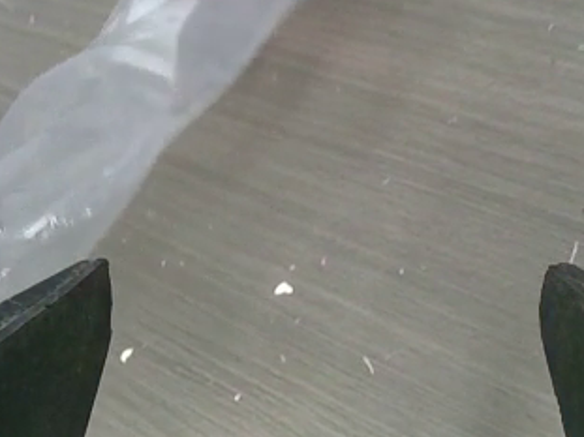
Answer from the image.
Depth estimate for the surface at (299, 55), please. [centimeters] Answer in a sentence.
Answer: The estimated depth of the surface at (299, 55) from the camera is 44.5 cm.
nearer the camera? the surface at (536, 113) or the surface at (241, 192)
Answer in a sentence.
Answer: Between the surface at (241, 192) and the surface at (536, 113), the nearer to the camera turns out to be the surface at (536, 113).
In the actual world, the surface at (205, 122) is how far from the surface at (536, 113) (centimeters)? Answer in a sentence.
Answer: A string stretched from the surface at (205, 122) to the surface at (536, 113) would measure 20.1 cm.
